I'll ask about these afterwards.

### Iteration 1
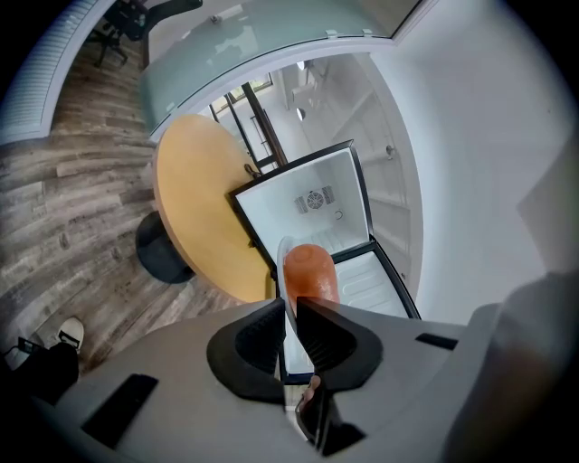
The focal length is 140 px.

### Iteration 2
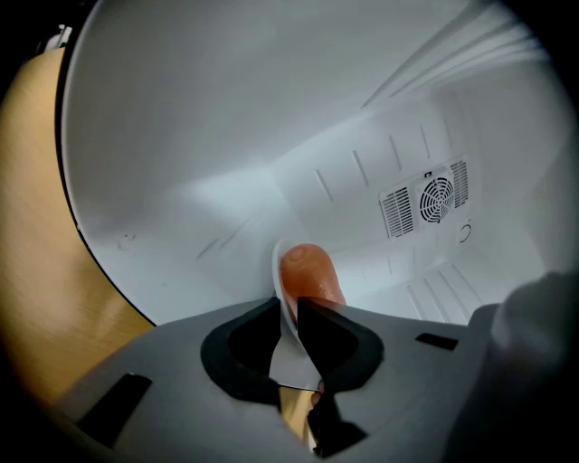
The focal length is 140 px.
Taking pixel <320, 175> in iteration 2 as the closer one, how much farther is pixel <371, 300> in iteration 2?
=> 3.0 inches
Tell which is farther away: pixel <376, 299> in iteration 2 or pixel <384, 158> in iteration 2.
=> pixel <376, 299> in iteration 2
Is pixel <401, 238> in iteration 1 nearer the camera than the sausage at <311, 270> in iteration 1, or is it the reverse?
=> the sausage at <311, 270> in iteration 1
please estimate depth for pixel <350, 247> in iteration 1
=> 21.1 inches
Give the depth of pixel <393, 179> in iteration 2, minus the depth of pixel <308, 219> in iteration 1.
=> -21.1 inches
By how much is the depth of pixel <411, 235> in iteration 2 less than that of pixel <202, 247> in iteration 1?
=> 3.7 inches
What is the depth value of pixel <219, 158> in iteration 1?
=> 19.8 inches
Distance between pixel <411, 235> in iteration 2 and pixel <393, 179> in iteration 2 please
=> 4.6 inches
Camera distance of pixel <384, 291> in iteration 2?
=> 10.5 inches
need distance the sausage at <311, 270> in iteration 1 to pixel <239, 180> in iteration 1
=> 25.7 inches
